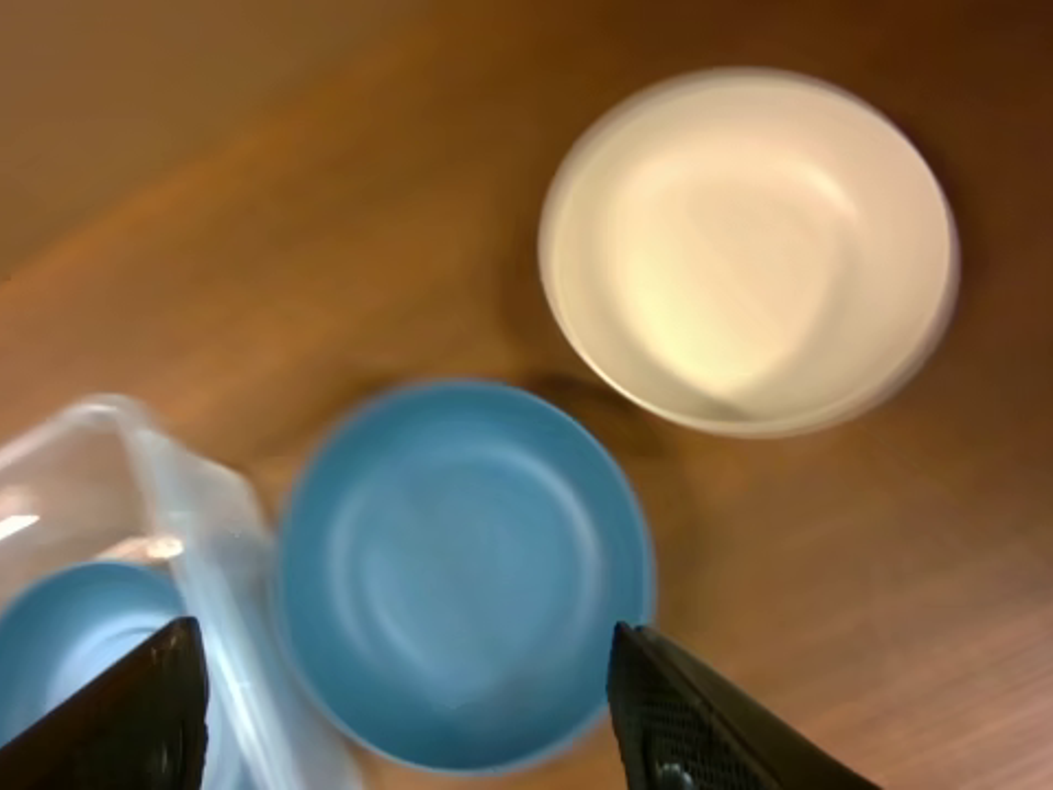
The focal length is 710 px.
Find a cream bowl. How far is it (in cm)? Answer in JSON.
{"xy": [749, 249], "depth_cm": 41.4}
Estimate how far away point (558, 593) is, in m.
0.40
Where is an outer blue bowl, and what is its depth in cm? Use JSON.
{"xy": [463, 573], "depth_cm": 41.2}
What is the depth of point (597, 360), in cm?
38.5
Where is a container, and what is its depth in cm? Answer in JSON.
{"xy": [148, 475], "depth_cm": 31.9}
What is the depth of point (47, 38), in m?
0.40
